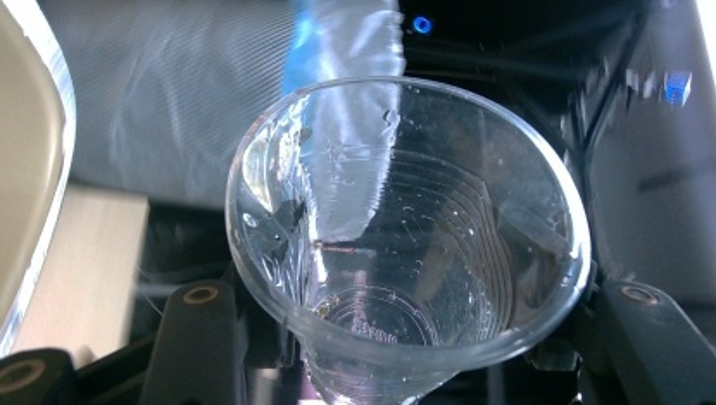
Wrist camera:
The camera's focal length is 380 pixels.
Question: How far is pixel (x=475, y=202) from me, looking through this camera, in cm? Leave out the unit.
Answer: 13.1

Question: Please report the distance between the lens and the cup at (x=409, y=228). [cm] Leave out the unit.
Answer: 16.4

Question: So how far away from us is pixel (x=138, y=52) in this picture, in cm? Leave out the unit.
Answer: 26.8

